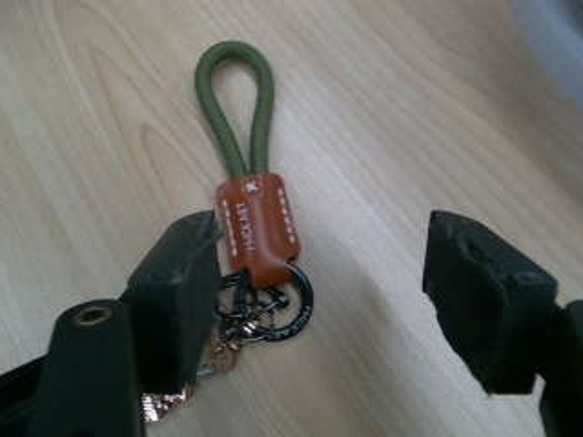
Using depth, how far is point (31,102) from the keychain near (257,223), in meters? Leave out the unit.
0.116
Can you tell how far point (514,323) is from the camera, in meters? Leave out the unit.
0.069
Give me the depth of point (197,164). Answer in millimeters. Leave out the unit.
158
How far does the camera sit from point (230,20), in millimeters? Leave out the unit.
179
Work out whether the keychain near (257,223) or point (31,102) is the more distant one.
point (31,102)
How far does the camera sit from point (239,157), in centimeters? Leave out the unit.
15.2
